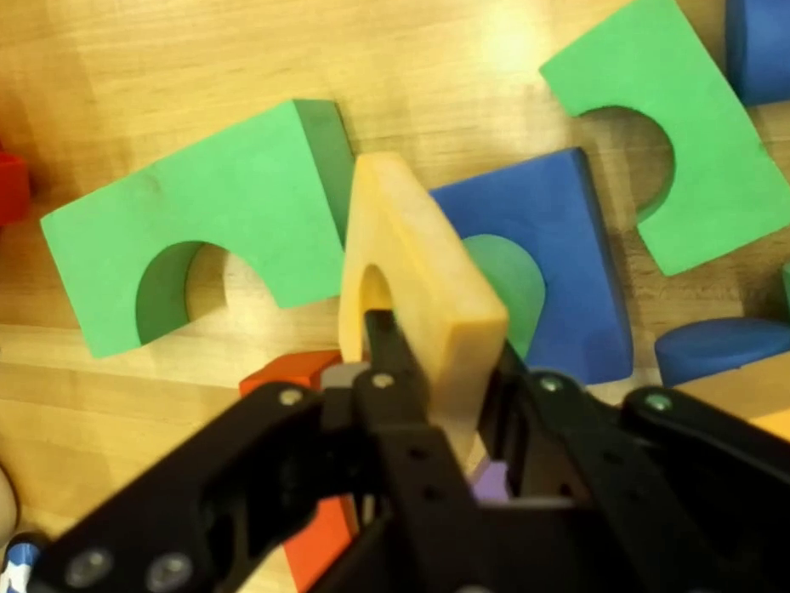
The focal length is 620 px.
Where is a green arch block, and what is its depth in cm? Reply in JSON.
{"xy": [639, 66], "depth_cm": 17.6}
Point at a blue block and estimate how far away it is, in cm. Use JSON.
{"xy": [529, 202], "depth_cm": 19.8}
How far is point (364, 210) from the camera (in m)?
0.189
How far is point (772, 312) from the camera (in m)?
0.208
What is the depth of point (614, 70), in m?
0.179
